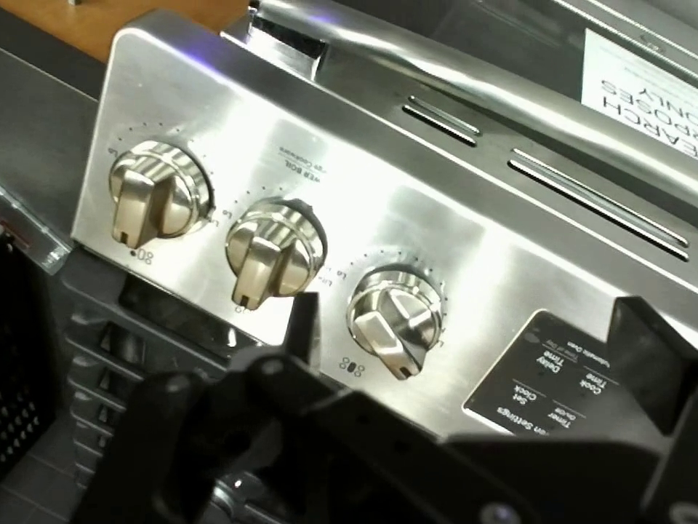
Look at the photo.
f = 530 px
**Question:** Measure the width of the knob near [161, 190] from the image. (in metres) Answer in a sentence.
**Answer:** The span of the knob near [161, 190] from edge to edge is 0.044 metres.

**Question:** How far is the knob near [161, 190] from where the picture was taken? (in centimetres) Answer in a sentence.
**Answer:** The distance from the camera to the knob near [161, 190] is 26.3 centimetres.

